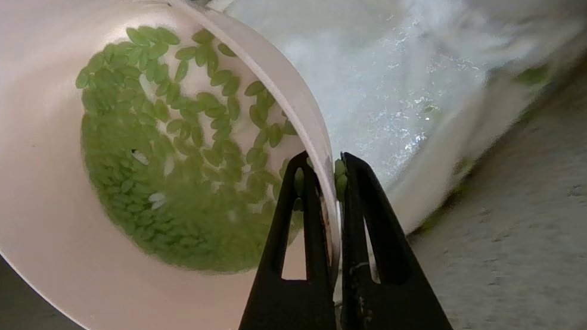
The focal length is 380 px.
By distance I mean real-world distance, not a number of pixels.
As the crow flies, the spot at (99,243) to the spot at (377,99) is 0.27m.
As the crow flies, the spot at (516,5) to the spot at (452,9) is 0.05m.
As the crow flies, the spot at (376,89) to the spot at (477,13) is 0.11m.
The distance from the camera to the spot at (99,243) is 0.18m.
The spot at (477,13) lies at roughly 0.35m from the camera.
